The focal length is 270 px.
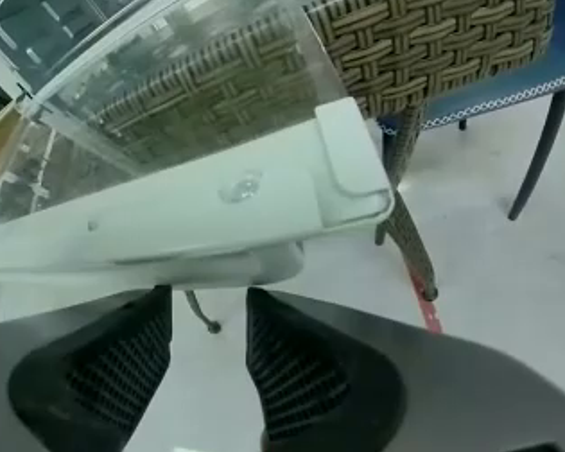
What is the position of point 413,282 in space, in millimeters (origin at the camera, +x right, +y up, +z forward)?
(308, -139, 655)

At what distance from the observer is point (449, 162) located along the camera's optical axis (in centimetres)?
81.7

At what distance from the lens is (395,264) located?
2.298ft

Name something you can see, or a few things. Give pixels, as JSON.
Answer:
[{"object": "handle", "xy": [167, 219]}, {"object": "door", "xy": [167, 99]}]

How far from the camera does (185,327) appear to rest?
0.78 m

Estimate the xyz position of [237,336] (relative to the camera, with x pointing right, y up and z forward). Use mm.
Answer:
(-108, -295, 721)

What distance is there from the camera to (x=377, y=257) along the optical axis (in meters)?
0.73

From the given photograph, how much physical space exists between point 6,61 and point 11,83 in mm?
29

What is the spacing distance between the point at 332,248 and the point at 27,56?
786 millimetres

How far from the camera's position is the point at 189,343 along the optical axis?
0.75m

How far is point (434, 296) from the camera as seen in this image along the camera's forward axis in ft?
2.03

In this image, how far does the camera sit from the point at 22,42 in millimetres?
188

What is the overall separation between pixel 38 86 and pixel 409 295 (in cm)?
81.2

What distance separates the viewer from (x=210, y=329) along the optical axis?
717mm
